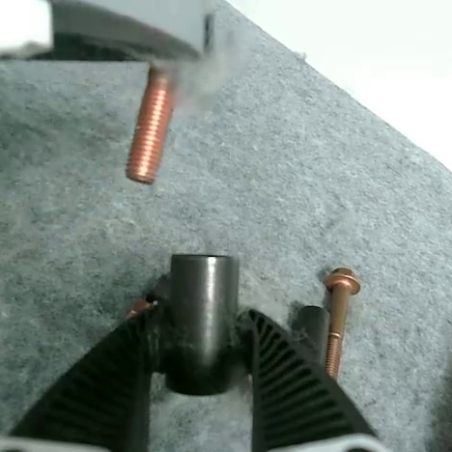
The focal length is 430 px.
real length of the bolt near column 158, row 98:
3.1 cm.
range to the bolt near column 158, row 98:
12.2 cm.
